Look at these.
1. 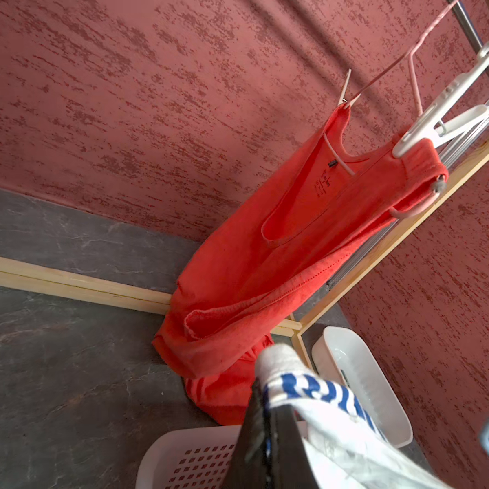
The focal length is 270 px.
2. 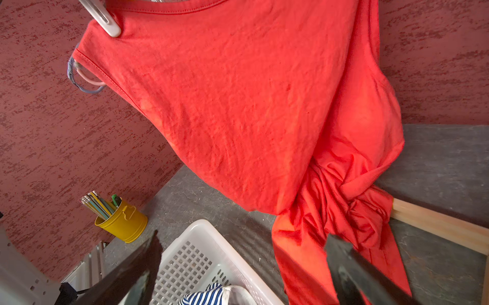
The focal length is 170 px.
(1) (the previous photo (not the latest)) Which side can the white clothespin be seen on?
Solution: Right
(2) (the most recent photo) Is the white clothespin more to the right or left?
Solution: Left
